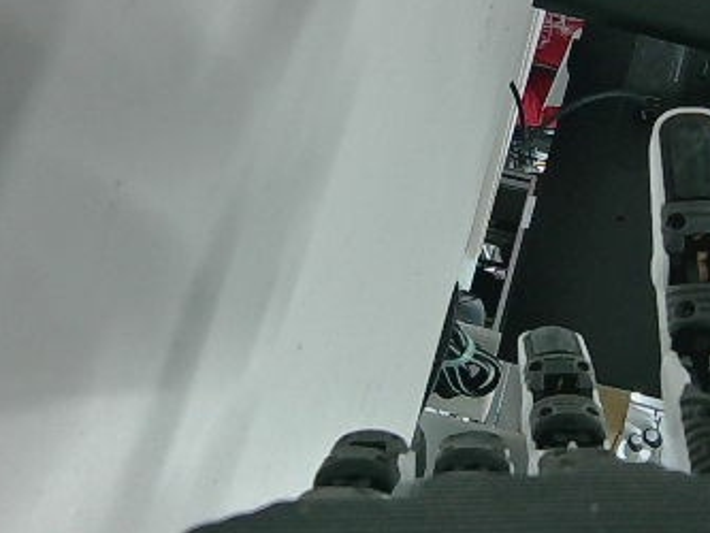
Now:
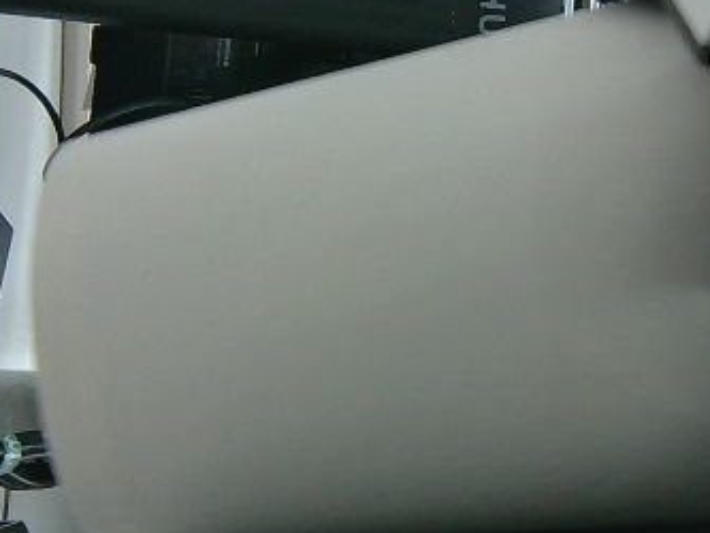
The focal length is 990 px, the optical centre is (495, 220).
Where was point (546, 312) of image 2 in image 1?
out of view
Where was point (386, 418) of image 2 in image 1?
out of view
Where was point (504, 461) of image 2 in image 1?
out of view
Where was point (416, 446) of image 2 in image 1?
out of view
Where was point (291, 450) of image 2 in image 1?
out of view
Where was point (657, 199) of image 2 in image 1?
out of view
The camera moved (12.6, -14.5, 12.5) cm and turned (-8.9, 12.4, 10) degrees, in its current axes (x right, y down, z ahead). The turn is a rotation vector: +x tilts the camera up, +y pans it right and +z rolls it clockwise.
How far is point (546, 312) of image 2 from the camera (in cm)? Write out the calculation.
Match in image 1: out of view, so can't triangulate
Estimated depth: about 10.4 cm
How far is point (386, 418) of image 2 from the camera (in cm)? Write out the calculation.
Match in image 1: out of view, so can't triangulate
Estimated depth: about 10.8 cm
